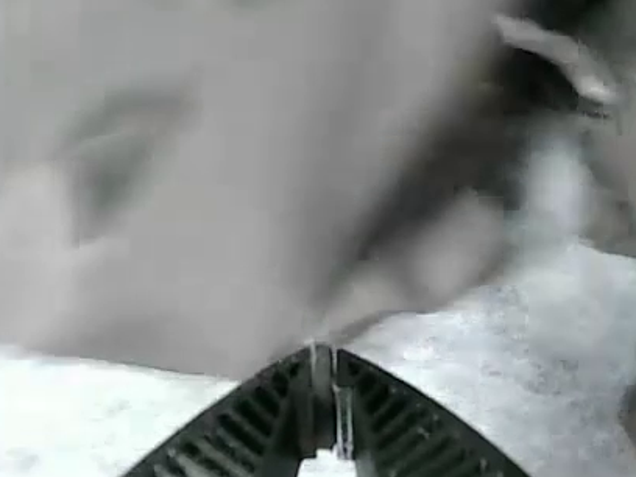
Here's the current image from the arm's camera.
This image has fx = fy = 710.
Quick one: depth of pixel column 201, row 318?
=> Looking through the camera, pixel column 201, row 318 is about 18.7 cm away.
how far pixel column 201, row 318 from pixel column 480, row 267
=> Measured point to point, pixel column 201, row 318 and pixel column 480, row 267 are 7.4 cm apart.
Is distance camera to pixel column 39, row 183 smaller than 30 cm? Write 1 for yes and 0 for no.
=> 1
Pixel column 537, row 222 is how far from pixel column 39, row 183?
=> Taking depth into account, pixel column 39, row 183 and pixel column 537, row 222 are 12.7 cm apart.
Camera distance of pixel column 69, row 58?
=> From where the picture was taken, pixel column 69, row 58 is about 17.3 cm away.
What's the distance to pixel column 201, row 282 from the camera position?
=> In this image, the depth of pixel column 201, row 282 is roughly 18.4 cm.
